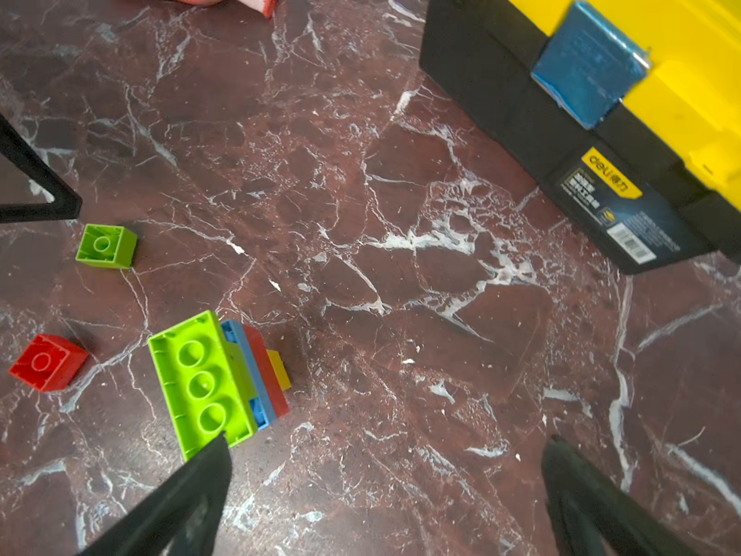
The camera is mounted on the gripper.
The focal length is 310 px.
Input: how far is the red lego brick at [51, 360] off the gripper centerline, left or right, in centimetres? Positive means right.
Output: -27
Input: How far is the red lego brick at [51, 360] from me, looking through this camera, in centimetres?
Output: 25
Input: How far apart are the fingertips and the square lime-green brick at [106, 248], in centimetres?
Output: 31
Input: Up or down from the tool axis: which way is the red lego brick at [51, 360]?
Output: down
